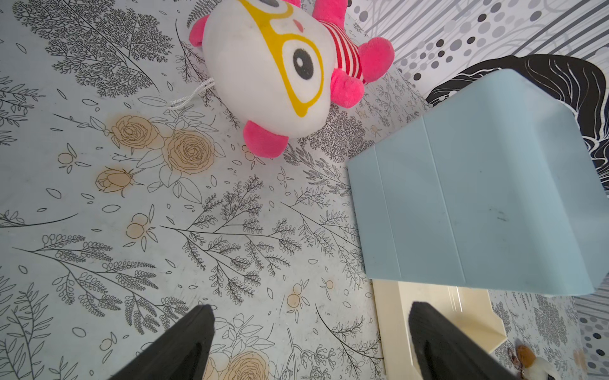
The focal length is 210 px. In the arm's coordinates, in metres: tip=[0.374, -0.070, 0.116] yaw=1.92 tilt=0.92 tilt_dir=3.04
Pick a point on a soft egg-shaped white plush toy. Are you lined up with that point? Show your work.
Soft egg-shaped white plush toy: at (279, 75)
Spot straight below the gripper: (246, 291)
Error right in the image ≈ -0.007 m, ignoring height (the point only appears right of the landing spot because of the viewpoint)
Error up in the image ≈ 0.148 m
Image right, in the arm's axes = (cos(yaw), sin(yaw)) = (cos(1.92), sin(1.92)) = (-0.342, 0.940)
Image up, in the arm's axes = (-sin(yaw), cos(yaw)) = (-0.940, -0.342)
Move = error right * image right + error up * image up = -0.007 * (-0.342, 0.940) + 0.148 * (-0.940, -0.342) = (-0.137, -0.057) m
New position = tip + move = (0.374, -0.070) + (-0.137, -0.057) = (0.237, -0.127) m
Distance to move = sqrt((-0.137)^2 + (-0.057)^2) = 0.148 m
Lined up (within 0.02 m)? 0.148 >= 0.02, so no
